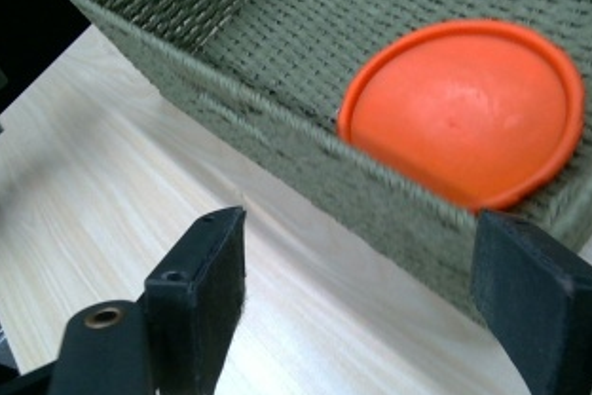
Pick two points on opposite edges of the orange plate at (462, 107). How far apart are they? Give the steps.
Real span ≈ 14.3 cm
Edges: (380, 52), (566, 158)
Span in pixels = √((566 − 380)² + (158 − 52)²) = 214 px
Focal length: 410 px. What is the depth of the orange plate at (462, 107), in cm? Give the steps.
Depth = focal length × real span / span in pixels = 410 × 14.3 / 214 = 27.4 cm
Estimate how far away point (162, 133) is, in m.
0.40
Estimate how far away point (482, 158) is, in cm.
25.0
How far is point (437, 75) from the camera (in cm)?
28.3
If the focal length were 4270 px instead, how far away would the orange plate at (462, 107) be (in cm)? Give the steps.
Depth = focal length × real span / span in pixels = 4270 × 14.3 / 214 = 285.3 cm
